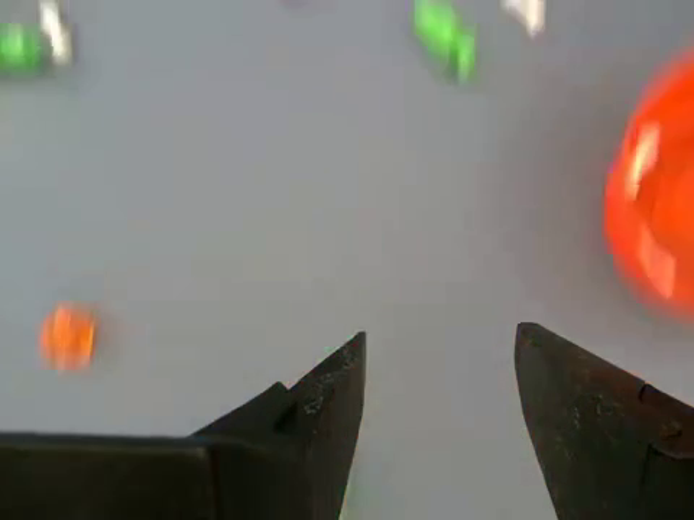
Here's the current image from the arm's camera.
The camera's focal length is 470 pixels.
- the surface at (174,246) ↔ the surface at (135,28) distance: 12.1 centimetres
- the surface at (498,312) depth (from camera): 21.5 centimetres
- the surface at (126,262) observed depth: 24.4 centimetres
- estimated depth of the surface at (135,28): 25.8 centimetres
